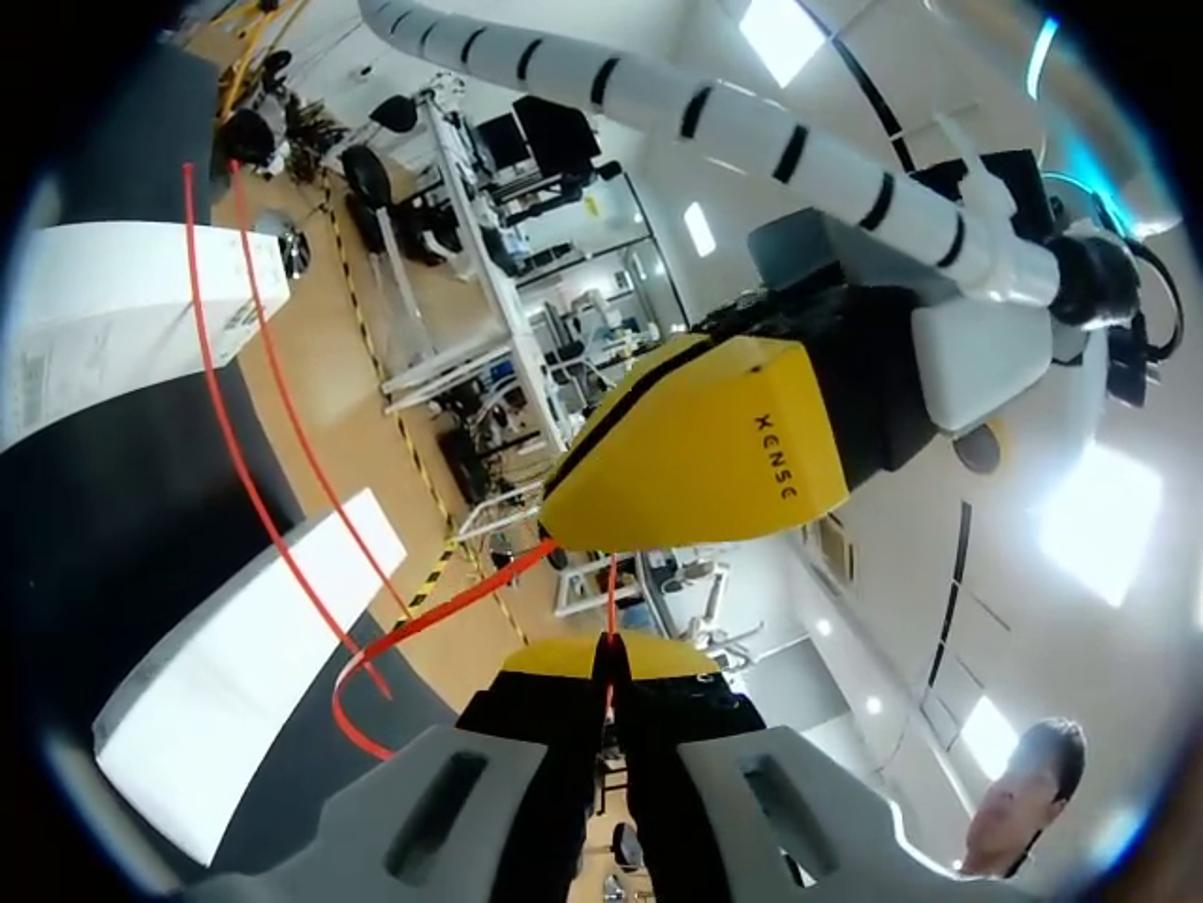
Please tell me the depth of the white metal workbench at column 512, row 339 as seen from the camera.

158 centimetres

